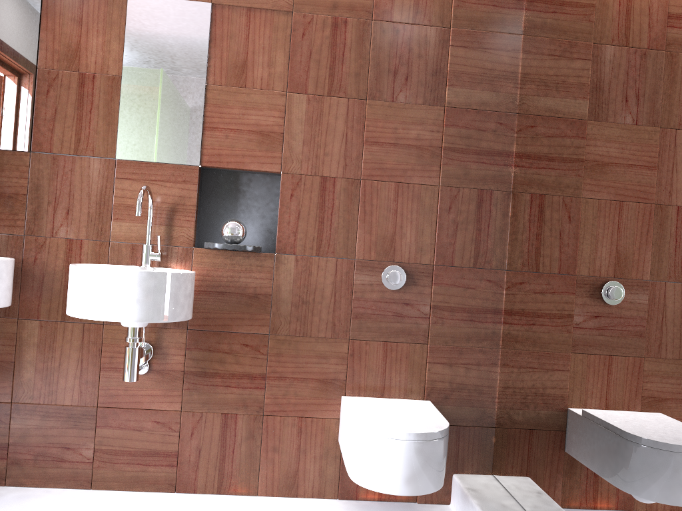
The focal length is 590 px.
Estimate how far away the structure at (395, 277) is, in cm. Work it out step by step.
Edges: (381, 277), (406, 277)
Physical size ~ 9.9 cm
Size in the image = 406 - 381 = 25 px
Depth = focal length * physical size / size in the image = 590 * 9.9 / 25 = 233.6 cm
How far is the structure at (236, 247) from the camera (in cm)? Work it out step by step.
Edges: (204, 245), (261, 249)
Physical size ~ 22.5 cm
Size in the image = sqrt((261 - 204)**2 + (249 - 245)**2) = 57 px
Depth = focal length * physical size / size in the image = 590 * 22.5 / 57 = 232.9 cm
